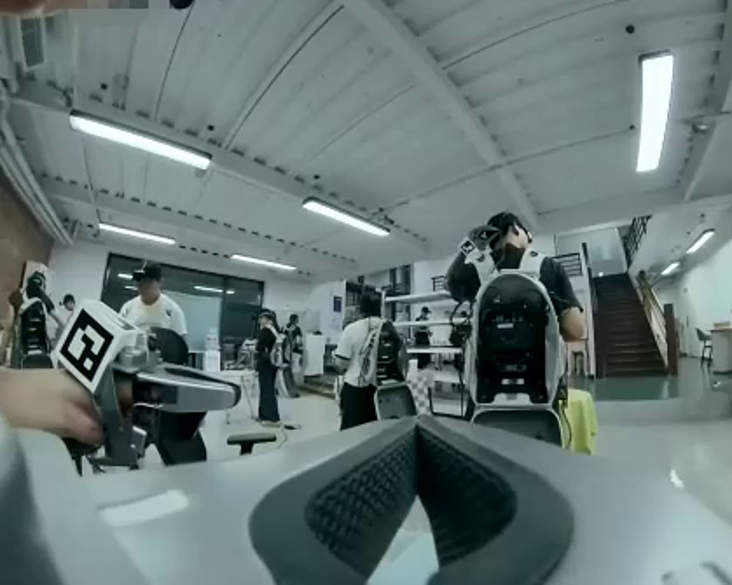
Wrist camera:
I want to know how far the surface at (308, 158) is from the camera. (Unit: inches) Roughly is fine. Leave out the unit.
97
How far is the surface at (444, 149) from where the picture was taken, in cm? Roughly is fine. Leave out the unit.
218
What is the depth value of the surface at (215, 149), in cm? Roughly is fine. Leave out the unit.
223
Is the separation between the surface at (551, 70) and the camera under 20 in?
no
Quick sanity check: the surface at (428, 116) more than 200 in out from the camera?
no
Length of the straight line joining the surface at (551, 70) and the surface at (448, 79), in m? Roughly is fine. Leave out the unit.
0.73
